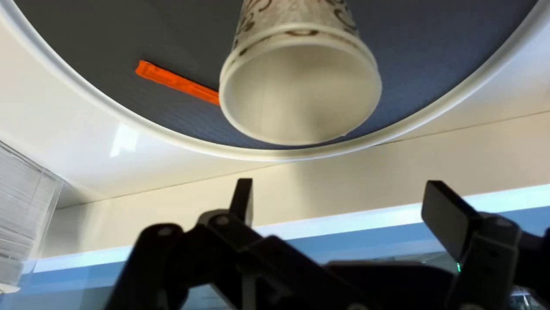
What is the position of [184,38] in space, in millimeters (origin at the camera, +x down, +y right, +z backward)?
(-105, -82, -290)

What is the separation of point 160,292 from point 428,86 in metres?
0.351

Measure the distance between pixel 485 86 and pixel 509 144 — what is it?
107 millimetres

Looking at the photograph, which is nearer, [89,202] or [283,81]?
[283,81]

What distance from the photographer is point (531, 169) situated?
406 millimetres

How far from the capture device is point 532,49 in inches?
13.07

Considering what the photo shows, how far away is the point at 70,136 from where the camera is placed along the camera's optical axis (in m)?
0.453

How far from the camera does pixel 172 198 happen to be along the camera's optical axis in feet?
1.906

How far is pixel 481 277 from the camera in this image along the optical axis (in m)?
0.080

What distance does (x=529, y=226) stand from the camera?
494 mm

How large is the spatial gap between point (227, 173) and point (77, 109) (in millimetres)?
241

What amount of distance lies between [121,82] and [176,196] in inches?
11.31

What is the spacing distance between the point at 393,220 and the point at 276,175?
19.4cm

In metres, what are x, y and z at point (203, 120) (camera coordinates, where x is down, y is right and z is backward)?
(-0.042, -0.089, -0.395)

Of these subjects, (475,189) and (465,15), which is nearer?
(465,15)

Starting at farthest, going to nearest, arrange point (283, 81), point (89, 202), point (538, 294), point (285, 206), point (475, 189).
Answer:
point (89, 202), point (285, 206), point (475, 189), point (283, 81), point (538, 294)

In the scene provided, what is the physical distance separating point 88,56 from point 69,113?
0.138 m

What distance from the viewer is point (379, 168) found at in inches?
18.49

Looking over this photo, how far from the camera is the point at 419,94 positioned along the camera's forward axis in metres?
0.360

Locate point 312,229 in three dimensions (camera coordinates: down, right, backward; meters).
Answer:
(0.120, 0.060, -0.512)

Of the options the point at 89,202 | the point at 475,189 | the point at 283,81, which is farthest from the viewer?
the point at 89,202

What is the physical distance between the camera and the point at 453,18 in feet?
0.908
